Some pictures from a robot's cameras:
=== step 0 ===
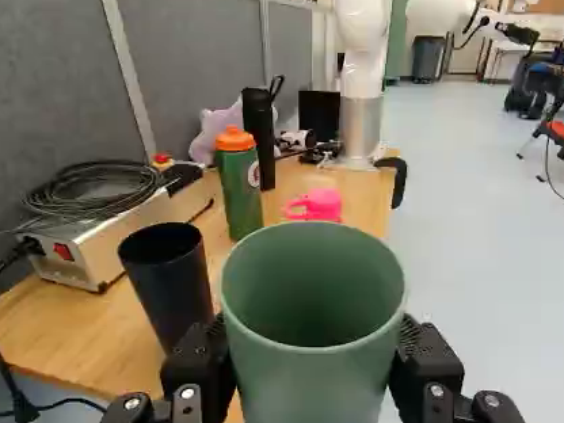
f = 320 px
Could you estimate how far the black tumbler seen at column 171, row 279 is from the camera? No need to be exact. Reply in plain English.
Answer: Somewhere near 0.34 meters.
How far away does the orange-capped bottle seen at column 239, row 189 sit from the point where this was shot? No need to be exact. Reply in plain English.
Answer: Around 0.62 meters.
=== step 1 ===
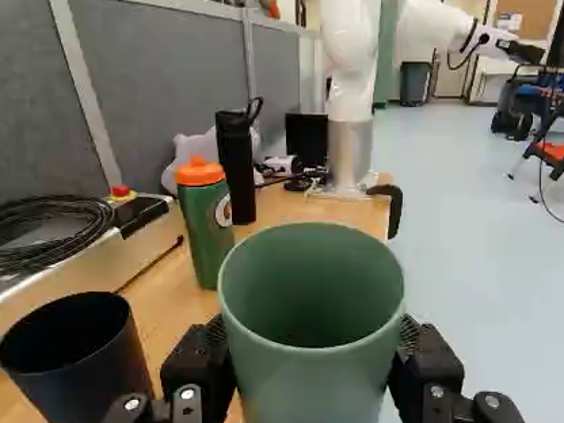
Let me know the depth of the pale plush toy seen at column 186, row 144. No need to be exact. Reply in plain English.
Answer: 0.95 meters or so.
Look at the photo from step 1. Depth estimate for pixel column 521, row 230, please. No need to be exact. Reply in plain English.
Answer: Estimated at 2.12 meters.
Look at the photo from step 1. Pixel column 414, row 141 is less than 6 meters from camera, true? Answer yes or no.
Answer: Yes.
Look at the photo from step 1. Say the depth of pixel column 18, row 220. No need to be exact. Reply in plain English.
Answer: 0.56 meters.
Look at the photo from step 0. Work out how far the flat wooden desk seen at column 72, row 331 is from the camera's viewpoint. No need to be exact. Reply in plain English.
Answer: 0.48 meters, roughly.
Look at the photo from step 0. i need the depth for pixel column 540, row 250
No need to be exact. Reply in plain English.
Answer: Pixel column 540, row 250 sits about 1.73 meters away.
